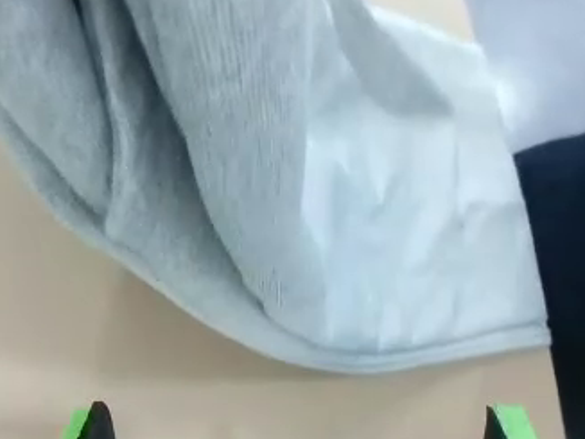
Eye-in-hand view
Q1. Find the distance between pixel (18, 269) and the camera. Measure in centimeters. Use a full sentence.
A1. The distance between the lens and pixel (18, 269) is 38.1 centimeters.

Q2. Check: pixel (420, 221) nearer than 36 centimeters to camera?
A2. No.

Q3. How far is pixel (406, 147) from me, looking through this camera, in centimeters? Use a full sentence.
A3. From the lens, pixel (406, 147) is about 53.1 centimeters away.

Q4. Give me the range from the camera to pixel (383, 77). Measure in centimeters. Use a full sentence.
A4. Pixel (383, 77) lies at roughly 54.5 centimeters from the camera.

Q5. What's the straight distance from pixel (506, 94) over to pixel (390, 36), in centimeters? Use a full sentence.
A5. The distance of pixel (506, 94) from pixel (390, 36) is about 147.6 centimeters.

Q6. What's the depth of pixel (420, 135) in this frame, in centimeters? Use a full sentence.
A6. The camera is separated from pixel (420, 135) by 54.2 centimeters.

